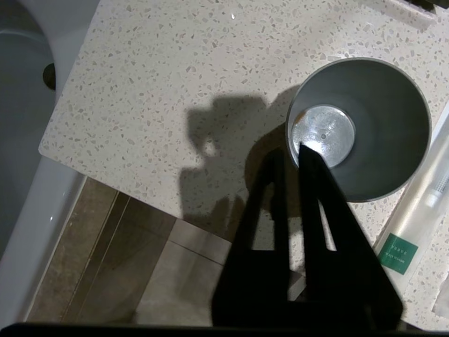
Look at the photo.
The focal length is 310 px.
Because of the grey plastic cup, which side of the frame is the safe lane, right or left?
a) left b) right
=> a)
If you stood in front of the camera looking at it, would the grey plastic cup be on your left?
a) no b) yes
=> b)
